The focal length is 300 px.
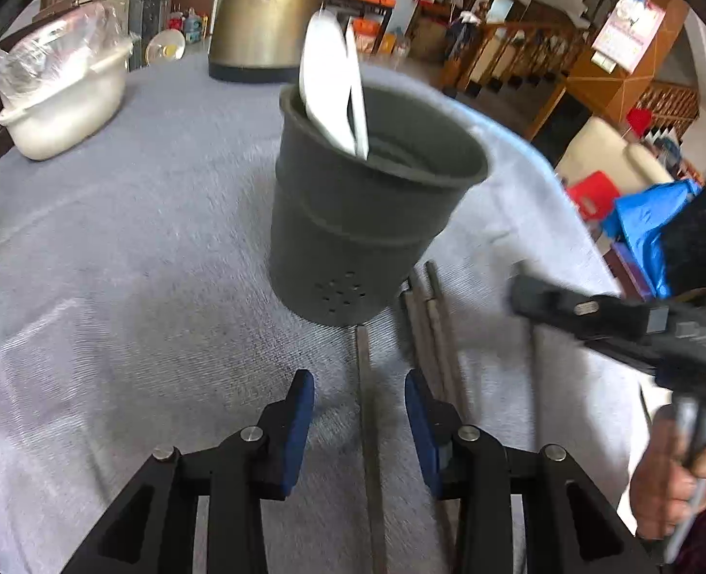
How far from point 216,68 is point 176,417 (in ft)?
1.358

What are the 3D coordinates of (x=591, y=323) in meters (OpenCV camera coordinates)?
(0.110, 0.015, 0.104)

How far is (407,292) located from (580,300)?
0.094 metres

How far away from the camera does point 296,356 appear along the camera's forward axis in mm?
142

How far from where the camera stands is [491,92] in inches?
90.97

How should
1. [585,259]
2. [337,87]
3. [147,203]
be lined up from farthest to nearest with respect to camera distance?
1. [585,259]
2. [147,203]
3. [337,87]

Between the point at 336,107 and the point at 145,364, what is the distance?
0.469ft

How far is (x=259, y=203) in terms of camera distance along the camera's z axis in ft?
0.626

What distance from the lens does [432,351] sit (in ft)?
0.486

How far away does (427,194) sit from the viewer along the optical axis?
8.7 centimetres

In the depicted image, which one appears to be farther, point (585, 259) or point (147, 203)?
point (585, 259)

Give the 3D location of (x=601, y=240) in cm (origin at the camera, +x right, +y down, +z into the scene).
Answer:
(131.5, -26.7, 115.9)

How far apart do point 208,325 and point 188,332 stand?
12 millimetres

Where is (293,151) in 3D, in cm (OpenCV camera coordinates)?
(-2.0, -4.5, 8.9)

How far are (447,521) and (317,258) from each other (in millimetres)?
143

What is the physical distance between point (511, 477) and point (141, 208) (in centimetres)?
24.0

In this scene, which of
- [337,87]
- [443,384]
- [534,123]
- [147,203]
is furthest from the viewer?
[534,123]

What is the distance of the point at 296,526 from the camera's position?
9.7 centimetres

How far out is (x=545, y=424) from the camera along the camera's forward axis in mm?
155

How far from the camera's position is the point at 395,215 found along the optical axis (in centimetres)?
9.3

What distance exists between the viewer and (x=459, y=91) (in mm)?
2392

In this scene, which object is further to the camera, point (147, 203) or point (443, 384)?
point (147, 203)
